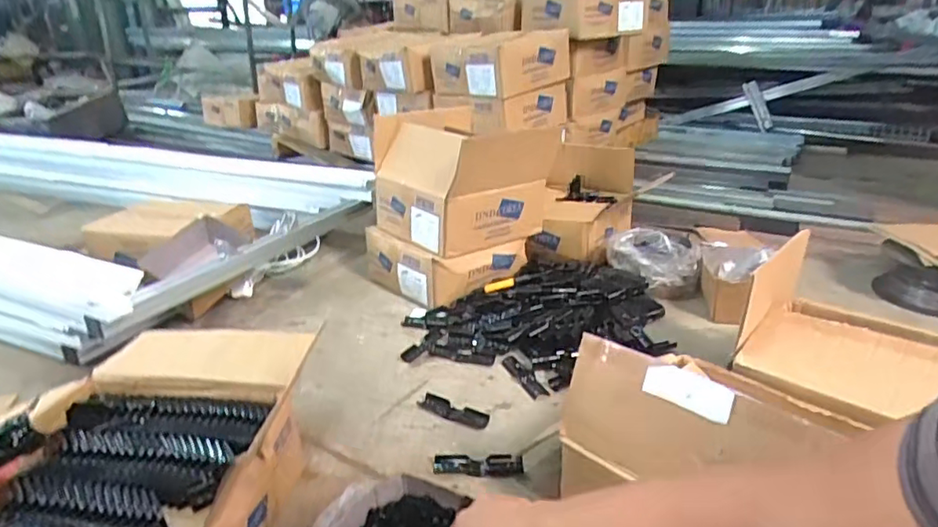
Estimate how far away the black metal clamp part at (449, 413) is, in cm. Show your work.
Edge pixels: (421, 400), (488, 424)
Physical size ≈ 11.8 cm
Size in the image = √((488 - 421)² + (424 - 400)²) = 71 px
Focal length ≈ 600 px
Distance = focal length · physical size / size in the image = 600 · 11.8 / 71 = 99.7 cm
